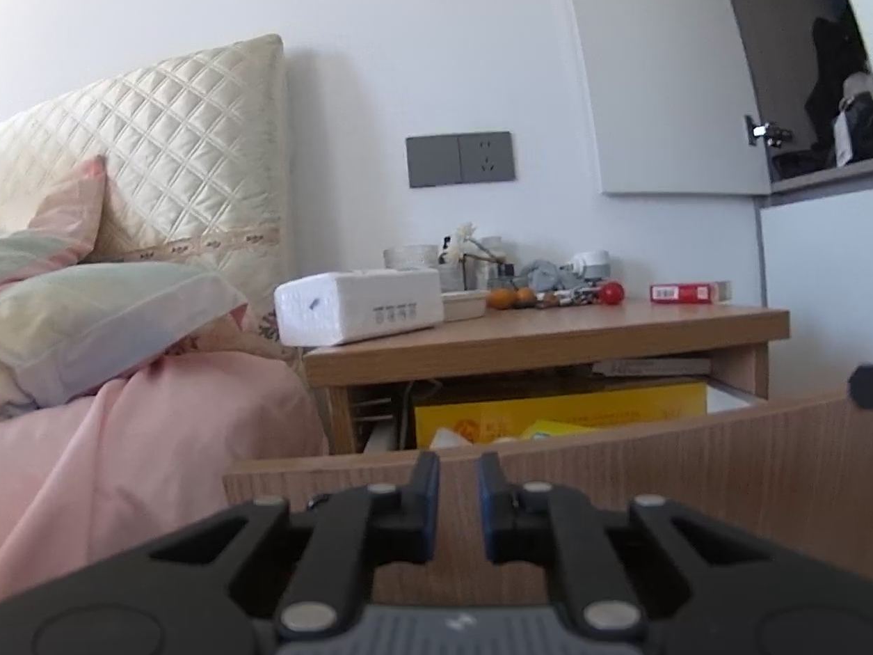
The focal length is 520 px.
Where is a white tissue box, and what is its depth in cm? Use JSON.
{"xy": [358, 307], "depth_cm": 42.0}
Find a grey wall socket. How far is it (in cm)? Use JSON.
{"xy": [459, 159], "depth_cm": 80.7}
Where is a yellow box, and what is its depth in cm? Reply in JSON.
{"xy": [560, 415], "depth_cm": 43.3}
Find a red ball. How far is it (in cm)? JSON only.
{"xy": [612, 293], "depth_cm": 61.7}
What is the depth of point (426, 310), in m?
0.490
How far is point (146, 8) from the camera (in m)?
0.706
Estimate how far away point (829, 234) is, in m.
0.658
